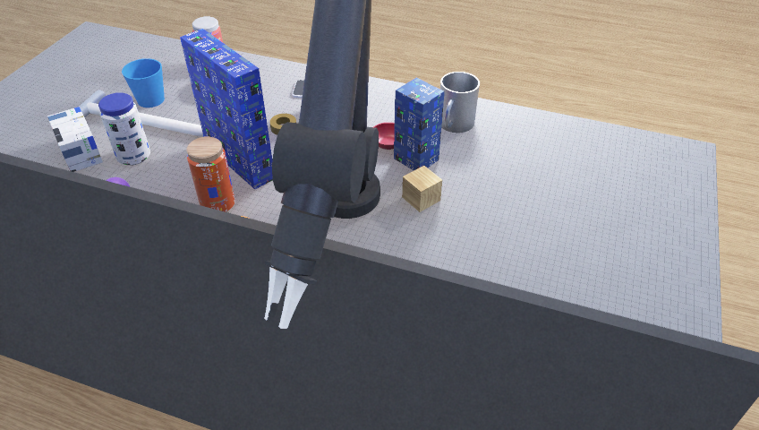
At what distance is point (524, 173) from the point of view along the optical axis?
4.452ft

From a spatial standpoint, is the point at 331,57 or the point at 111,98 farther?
the point at 111,98

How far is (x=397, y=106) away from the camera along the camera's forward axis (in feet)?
4.23

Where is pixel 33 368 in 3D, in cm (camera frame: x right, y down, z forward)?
(-95.6, 42.4, 177.3)

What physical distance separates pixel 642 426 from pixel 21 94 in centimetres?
153.7

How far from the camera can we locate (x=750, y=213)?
2.22 metres

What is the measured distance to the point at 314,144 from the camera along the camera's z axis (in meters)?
0.86

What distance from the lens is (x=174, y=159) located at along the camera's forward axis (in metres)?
1.39

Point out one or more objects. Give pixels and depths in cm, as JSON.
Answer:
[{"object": "box", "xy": [75, 139], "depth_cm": 132.2}, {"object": "cup", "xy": [147, 87], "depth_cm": 147.9}]

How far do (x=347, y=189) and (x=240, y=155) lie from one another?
1.635ft

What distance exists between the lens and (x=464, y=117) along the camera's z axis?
143.1 centimetres

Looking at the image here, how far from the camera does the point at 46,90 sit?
1.58 metres

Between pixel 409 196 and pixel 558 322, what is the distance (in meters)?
0.45

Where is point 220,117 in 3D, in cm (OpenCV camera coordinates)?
(-31.5, -19.3, 127.4)

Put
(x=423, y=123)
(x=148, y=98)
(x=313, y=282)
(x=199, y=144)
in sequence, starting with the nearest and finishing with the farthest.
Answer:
(x=313, y=282) < (x=199, y=144) < (x=423, y=123) < (x=148, y=98)

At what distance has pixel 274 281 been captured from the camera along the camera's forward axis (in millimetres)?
913

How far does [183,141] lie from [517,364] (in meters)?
0.88
